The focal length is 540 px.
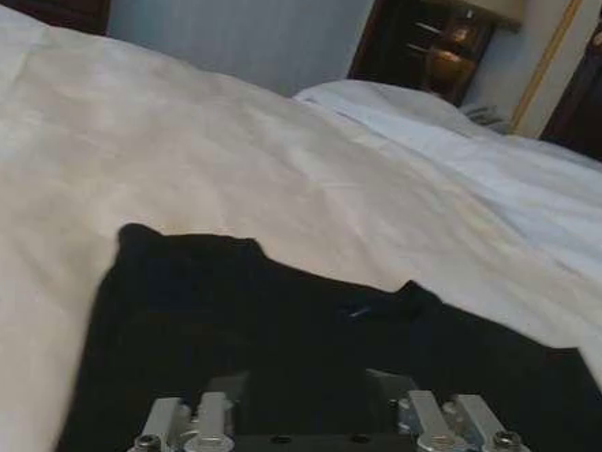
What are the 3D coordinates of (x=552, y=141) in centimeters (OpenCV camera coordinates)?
(93.8, -31.3, 207.1)

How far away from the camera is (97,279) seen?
1.165 feet

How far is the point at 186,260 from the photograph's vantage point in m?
0.403

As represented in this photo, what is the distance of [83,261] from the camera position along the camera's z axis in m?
0.366

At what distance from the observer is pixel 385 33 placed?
11.323 ft

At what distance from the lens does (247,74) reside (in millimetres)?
3385

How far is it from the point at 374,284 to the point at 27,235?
300 millimetres

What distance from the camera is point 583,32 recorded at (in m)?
2.107

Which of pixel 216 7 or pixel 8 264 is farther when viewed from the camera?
pixel 216 7

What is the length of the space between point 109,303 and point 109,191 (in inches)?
7.27

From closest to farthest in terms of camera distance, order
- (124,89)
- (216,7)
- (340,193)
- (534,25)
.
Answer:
(340,193), (124,89), (534,25), (216,7)

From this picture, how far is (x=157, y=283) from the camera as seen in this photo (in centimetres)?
36.4

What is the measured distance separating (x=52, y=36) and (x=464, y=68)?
1.825 metres

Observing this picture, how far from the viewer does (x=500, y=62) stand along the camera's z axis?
2460 millimetres

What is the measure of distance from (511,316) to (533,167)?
20.03 inches

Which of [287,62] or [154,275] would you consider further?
[287,62]

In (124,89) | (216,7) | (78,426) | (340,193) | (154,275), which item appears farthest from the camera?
(216,7)

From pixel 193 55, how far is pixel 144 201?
115.42 inches

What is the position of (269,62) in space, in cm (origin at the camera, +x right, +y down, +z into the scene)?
(-19.7, -100.9, 341.3)

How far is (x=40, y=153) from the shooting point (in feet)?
1.636

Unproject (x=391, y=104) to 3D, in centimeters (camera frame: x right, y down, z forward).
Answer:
(22.1, -29.7, 135.9)

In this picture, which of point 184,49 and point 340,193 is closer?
point 340,193

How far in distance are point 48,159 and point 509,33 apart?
2377 millimetres
